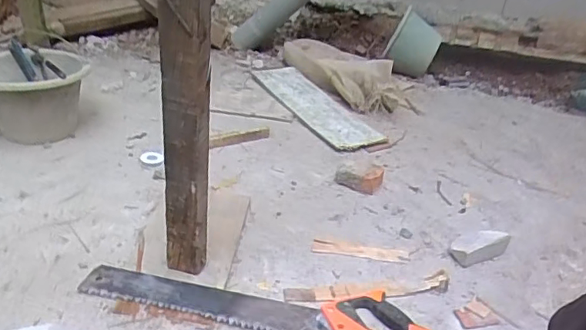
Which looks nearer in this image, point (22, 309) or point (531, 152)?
point (22, 309)

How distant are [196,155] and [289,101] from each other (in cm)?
77.4

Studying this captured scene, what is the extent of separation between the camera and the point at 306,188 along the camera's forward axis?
1213 mm

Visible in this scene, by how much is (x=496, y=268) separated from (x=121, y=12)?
1529 millimetres

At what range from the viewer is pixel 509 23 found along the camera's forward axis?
1.980 meters

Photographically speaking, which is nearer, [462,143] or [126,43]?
[462,143]

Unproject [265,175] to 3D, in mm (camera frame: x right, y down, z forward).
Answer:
(-63, 25, 1241)

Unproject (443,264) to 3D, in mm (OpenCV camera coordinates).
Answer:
(288, 190, 1001)

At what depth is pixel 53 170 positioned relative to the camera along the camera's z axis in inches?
45.72

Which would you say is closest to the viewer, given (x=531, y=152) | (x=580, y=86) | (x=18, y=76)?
(x=18, y=76)

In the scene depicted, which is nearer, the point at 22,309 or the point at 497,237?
the point at 22,309

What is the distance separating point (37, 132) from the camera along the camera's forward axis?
1287 mm

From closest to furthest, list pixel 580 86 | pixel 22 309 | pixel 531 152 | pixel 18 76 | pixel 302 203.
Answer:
pixel 22 309 < pixel 302 203 < pixel 18 76 < pixel 531 152 < pixel 580 86

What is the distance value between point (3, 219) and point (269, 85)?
2.780 feet

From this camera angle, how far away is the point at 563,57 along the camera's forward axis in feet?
6.426

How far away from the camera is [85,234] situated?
1.006 m

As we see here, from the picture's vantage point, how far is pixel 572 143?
4.996ft

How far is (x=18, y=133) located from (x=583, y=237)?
130.8 cm

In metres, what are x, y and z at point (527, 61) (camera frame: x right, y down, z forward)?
(0.888, -0.391, 2.009)

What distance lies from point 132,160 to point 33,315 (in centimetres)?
47.6

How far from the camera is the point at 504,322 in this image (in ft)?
2.906

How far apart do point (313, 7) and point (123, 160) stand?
1.178 m

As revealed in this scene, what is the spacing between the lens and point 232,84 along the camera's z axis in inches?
65.03
